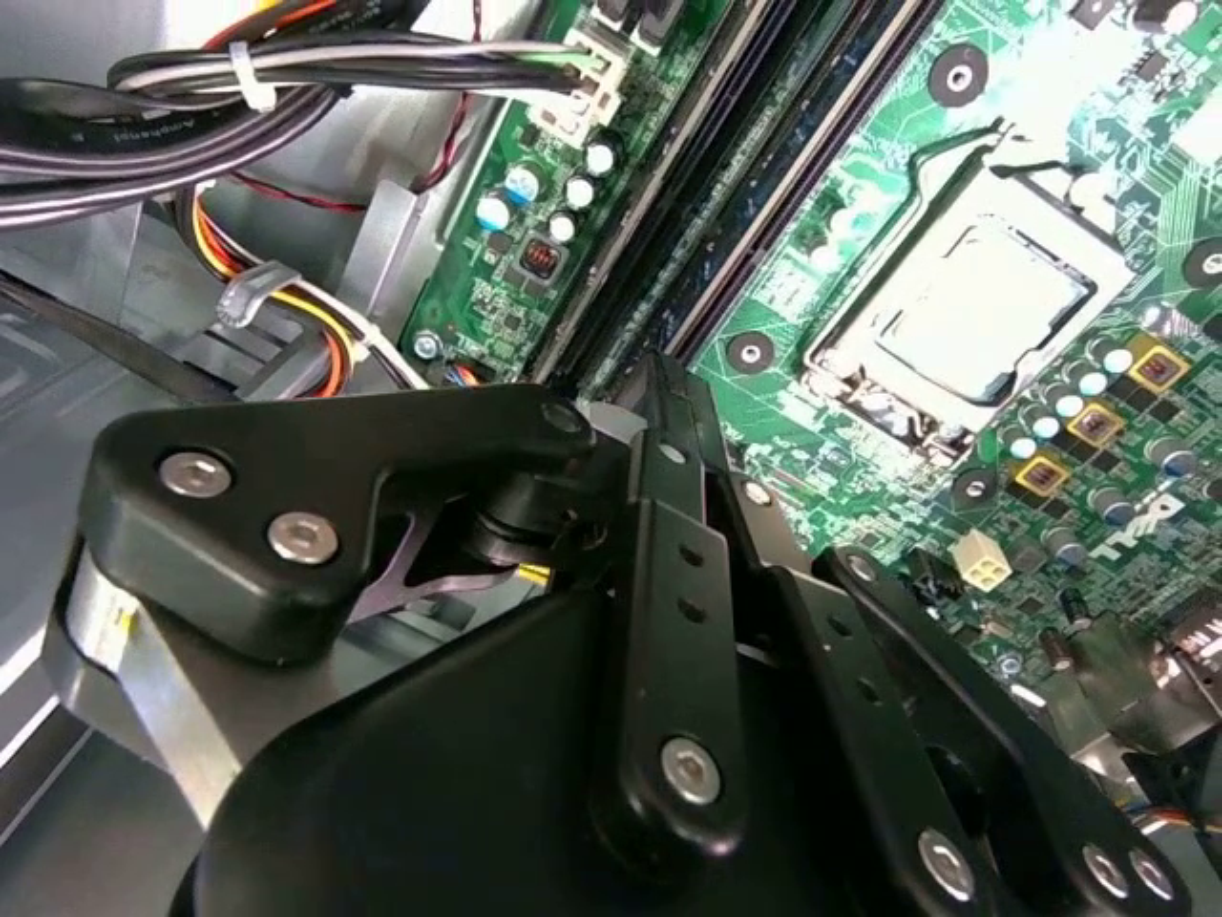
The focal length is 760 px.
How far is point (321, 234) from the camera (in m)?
0.20
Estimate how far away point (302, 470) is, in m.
0.08
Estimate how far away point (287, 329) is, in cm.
21.1
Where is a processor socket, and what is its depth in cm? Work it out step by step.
Position in the image: (990, 272)
Endpoints: (894, 434), (1057, 167)
Apparent size = sqrt((1057 - 894)**2 + (434 - 167)**2) = 313 px
True size ~ 7.3 cm
Depth = focal length * true size / apparent size = 760 * 7.3 / 313 = 17.7 cm
